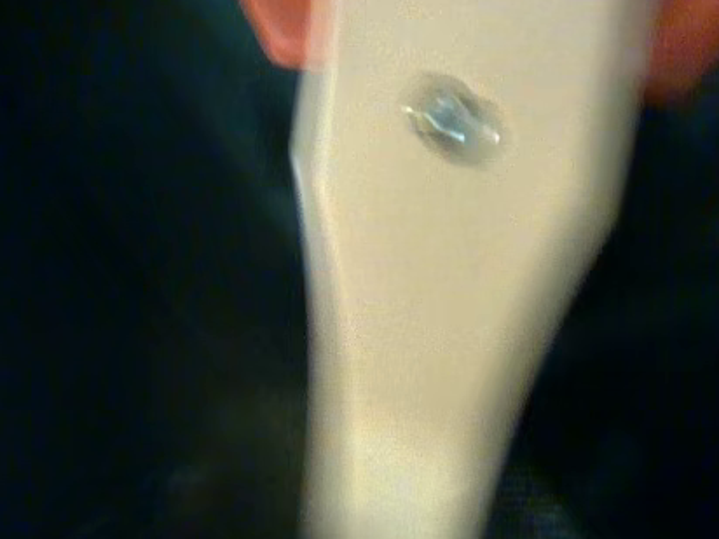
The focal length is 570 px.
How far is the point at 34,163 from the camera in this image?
124 millimetres

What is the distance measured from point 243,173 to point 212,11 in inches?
1.22

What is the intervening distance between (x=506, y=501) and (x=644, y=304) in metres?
0.051

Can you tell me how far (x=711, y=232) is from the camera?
0.313 feet

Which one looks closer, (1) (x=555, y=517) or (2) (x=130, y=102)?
(1) (x=555, y=517)

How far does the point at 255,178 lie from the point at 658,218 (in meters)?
0.076

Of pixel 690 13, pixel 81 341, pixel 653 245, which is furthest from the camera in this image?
pixel 81 341

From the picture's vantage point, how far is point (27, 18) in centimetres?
11.6

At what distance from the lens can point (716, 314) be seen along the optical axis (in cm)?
10.1

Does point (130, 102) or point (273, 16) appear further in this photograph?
point (130, 102)

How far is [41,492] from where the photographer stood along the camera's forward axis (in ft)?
0.327

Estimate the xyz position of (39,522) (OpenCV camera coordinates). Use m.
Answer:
(-0.056, 0.044, 0.098)

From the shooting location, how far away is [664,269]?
100 millimetres

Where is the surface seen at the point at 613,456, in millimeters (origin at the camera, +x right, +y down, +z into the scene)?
(53, 39, 117)

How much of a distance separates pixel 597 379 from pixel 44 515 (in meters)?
0.106

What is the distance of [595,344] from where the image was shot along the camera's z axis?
0.109m

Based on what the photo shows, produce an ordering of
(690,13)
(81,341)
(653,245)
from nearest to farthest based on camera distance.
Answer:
(690,13), (653,245), (81,341)

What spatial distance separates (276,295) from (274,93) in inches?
1.75

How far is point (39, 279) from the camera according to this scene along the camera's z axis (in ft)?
0.381

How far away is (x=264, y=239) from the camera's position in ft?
0.405

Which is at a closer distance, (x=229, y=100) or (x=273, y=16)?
(x=273, y=16)

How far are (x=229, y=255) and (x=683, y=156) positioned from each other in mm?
91

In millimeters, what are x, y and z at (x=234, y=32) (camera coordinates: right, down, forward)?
(-23, -45, 106)
